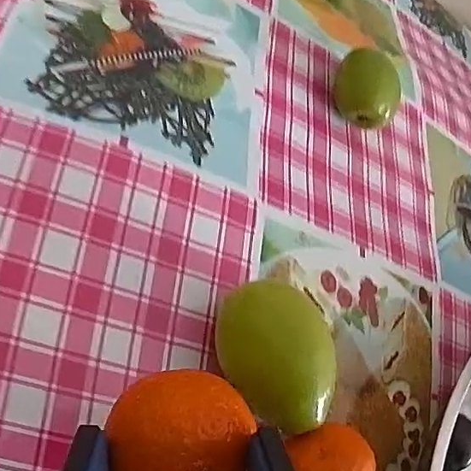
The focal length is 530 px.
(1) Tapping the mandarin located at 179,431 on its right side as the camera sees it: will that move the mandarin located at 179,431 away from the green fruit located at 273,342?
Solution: yes
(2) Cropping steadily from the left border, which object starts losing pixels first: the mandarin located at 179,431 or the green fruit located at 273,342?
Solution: the mandarin
